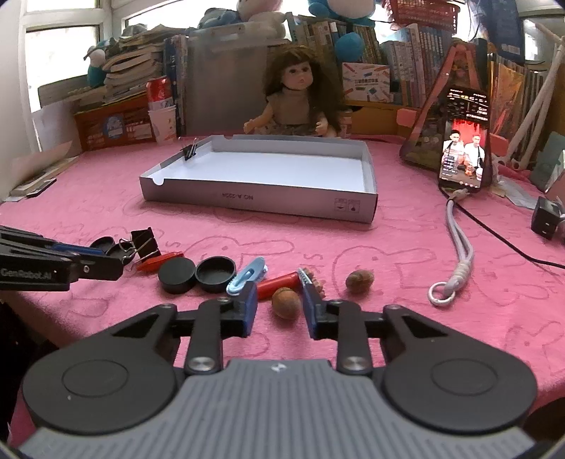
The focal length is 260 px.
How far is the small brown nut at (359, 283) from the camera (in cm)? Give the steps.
Real size ≈ 1.8 cm
Edge pixels: (359, 269), (359, 293)
Apparent size = 293 − 269 = 24 px
Depth = focal length × real size ÷ apparent size = 260 × 1.8 ÷ 24 = 19.5 cm
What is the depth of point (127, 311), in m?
0.18
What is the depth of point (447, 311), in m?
0.17
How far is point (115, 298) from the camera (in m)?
0.19
